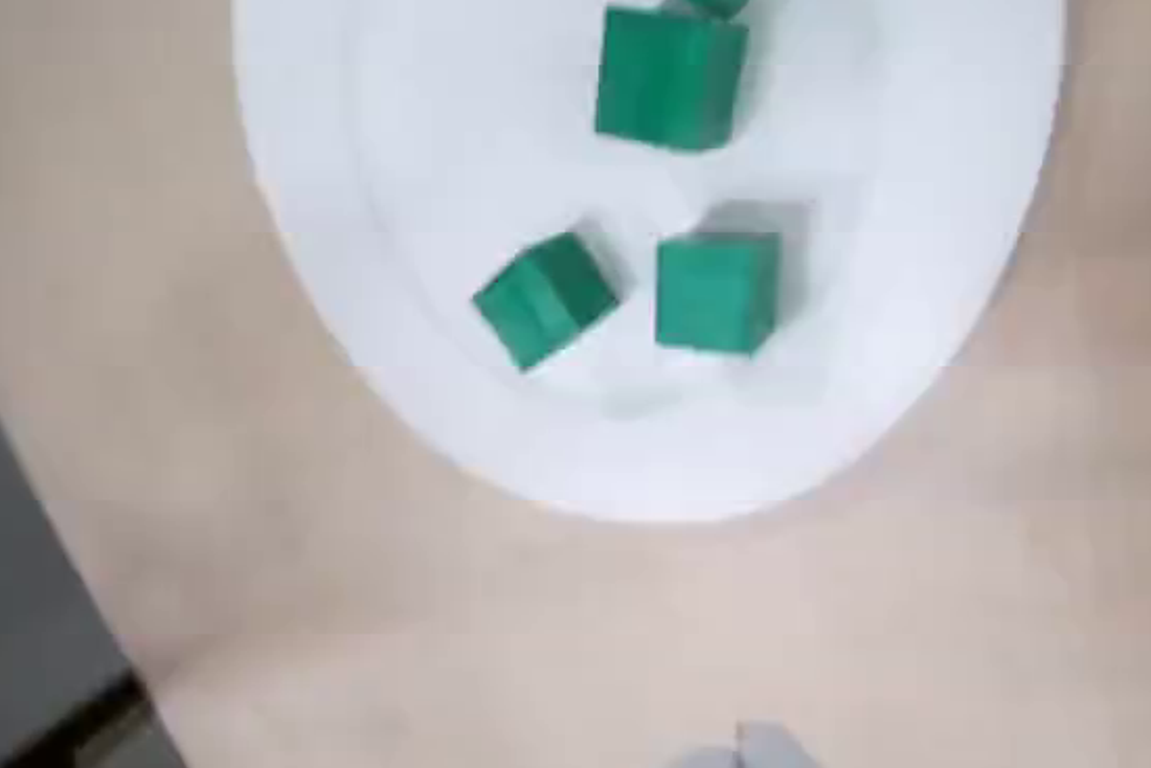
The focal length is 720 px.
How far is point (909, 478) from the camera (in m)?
0.179
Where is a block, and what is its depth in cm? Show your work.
Location: (668, 86)
Opposite edges: (601, 69), (735, 91)
Apparent size = √((735 - 601)² + (91 - 69)²) = 136 px
True size ≈ 2.9 cm
Depth = focal length × true size / apparent size = 720 × 2.9 / 136 = 15.4 cm
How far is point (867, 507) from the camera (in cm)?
18.7
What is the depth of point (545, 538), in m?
0.237
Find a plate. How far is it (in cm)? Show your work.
Location: (417, 68)
Opposite edges: (277, 226), (1020, 226)
Apparent size = 1020 - 277 = 743 px
True size ≈ 19.4 cm
Depth = focal length × true size / apparent size = 720 × 19.4 / 743 = 18.8 cm
